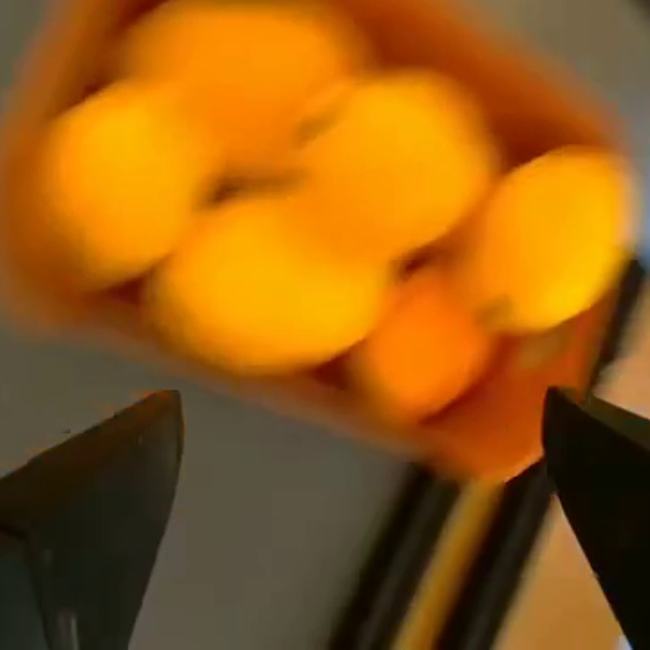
To align with the gripper, the orange fruit at pixel (544, 246) must be shifted in the image frame to the left.
For the yellow lemon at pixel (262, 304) to get to the orange fruit at pixel (544, 246), it must be dragged across the image to the right.
